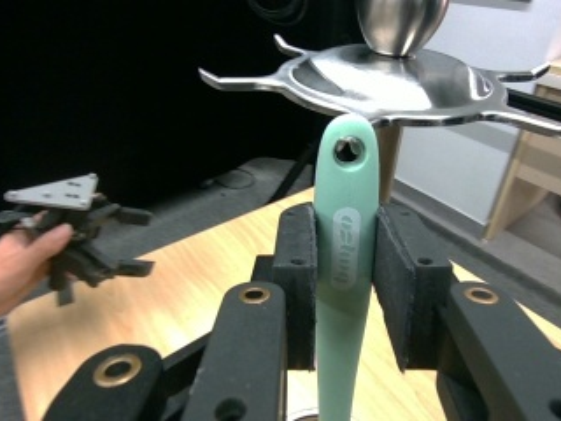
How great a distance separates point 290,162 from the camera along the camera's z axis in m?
2.205

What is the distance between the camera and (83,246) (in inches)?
18.03

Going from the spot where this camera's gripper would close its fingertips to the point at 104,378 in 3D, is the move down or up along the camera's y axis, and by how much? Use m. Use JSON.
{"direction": "down", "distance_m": 0.018}

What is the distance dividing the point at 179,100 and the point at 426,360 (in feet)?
5.719

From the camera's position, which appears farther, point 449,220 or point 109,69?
point 449,220

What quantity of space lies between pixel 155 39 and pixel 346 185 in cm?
162.4

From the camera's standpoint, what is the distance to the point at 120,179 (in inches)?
66.27

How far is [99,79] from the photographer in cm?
144.5

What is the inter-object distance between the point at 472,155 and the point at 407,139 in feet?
1.031

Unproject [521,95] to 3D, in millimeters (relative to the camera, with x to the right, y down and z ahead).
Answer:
(661, -315, 989)

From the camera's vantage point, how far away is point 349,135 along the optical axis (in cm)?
9.1

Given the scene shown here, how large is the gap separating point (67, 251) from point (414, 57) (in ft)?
1.439

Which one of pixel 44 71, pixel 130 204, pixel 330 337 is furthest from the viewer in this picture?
pixel 130 204

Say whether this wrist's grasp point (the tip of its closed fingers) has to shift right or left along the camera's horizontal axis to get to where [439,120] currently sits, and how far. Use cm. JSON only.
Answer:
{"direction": "right", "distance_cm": 3.0}

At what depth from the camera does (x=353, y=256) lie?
0.344 ft

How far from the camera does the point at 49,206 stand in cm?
42.6

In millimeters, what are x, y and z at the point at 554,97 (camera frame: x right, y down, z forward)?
(916, -378, 1193)

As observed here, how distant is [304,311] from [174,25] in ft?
5.470

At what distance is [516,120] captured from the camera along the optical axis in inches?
4.32

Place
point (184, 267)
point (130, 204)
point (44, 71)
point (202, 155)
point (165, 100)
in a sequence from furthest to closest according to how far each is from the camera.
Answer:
point (202, 155) > point (130, 204) > point (165, 100) > point (44, 71) > point (184, 267)

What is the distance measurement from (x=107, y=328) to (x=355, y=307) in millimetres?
500

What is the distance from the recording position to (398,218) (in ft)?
0.305

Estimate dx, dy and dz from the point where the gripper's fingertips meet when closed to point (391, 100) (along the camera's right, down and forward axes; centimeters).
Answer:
(1.7, -4.1, 0.6)

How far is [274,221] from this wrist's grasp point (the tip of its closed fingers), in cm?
61.1

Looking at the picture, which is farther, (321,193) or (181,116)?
(181,116)

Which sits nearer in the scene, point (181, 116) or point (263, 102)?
point (181, 116)

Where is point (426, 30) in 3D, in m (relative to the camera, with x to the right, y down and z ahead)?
(0.050, -0.062, 0.126)
